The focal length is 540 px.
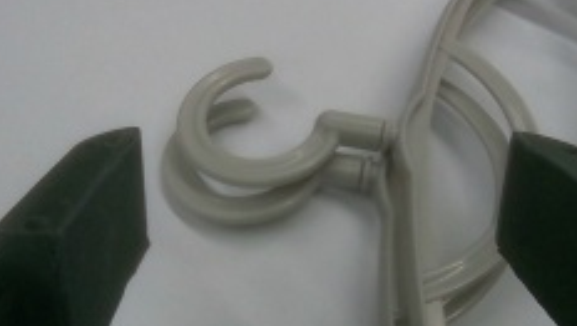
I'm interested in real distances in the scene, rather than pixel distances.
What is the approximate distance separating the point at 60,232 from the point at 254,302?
0.416 feet

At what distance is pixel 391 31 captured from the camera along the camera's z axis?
28.0 centimetres

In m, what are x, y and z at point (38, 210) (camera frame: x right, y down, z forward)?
(-0.033, 0.006, 0.071)

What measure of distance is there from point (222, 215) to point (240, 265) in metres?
0.019

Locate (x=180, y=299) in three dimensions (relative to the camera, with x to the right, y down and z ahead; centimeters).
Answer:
(-3.7, 4.6, 18.5)

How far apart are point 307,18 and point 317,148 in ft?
0.357

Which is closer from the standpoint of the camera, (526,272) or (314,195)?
(526,272)

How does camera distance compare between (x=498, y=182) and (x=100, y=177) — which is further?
(x=498, y=182)

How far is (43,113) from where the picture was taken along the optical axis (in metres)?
0.228

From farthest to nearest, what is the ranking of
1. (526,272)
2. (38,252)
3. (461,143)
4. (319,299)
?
(461,143), (319,299), (526,272), (38,252)

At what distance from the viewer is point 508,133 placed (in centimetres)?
24.0

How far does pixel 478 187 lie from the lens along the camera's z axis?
223 mm

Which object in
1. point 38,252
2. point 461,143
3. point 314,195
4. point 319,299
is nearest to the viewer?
point 38,252

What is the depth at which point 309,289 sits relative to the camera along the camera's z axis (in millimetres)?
191

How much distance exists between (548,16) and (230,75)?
0.621ft

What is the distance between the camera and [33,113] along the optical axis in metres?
0.228

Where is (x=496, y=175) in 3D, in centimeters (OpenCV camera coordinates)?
(8.2, 0.5, 21.7)

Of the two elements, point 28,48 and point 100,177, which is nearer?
point 100,177

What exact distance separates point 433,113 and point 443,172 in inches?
1.26

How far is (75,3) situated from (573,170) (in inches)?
10.15

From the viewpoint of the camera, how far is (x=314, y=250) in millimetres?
200

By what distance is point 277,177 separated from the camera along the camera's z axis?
0.193 m

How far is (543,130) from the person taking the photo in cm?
24.4
